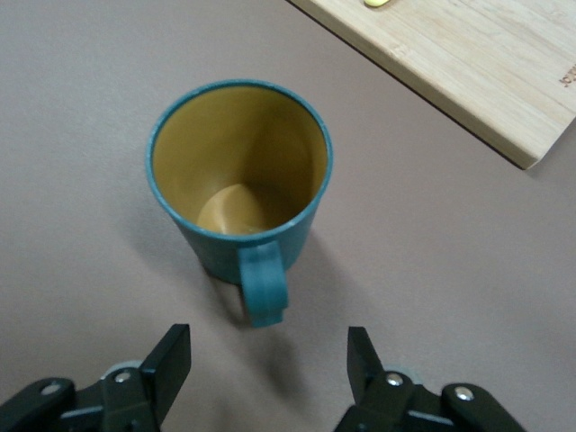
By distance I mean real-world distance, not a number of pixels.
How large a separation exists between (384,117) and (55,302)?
27.1cm

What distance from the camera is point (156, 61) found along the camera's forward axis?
0.966 ft

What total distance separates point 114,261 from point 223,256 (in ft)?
0.347

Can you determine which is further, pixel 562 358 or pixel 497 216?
pixel 497 216

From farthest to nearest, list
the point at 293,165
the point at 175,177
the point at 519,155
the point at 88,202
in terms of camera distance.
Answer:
1. the point at 519,155
2. the point at 88,202
3. the point at 293,165
4. the point at 175,177

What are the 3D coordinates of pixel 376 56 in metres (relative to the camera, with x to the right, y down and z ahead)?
(0.076, -0.145, 0.308)

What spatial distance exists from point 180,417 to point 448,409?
152 mm

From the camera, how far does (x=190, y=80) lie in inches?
11.36

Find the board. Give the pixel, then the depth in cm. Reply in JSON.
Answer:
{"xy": [469, 63], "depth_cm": 30.1}

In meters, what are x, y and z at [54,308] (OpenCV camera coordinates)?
(-0.144, 0.054, 0.211)

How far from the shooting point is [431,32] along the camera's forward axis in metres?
0.313

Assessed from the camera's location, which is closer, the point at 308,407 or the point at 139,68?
the point at 308,407

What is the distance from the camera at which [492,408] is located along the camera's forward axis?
9.7 cm

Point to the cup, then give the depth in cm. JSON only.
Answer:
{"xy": [238, 171], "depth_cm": 23.9}

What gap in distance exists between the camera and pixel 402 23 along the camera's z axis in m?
0.315

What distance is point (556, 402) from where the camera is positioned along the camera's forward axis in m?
0.210

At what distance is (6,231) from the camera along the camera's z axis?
22.7 cm

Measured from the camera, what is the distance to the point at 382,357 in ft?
0.698

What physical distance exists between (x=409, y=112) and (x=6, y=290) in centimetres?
31.5
